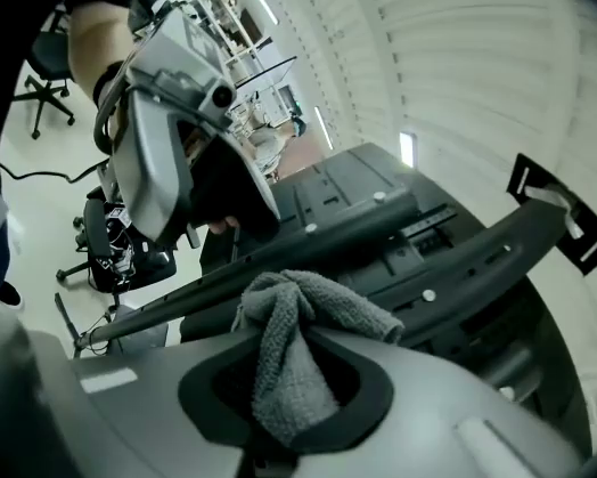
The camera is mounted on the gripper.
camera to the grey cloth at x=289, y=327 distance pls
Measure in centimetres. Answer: 8 cm
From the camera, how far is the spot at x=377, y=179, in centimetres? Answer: 43 cm
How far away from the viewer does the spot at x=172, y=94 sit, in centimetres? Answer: 8 cm
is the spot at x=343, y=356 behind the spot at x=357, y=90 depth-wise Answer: no
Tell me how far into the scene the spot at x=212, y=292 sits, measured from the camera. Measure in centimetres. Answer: 23 cm
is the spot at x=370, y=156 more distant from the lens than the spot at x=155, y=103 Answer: yes
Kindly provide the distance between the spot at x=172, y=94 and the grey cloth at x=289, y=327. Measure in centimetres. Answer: 17 cm
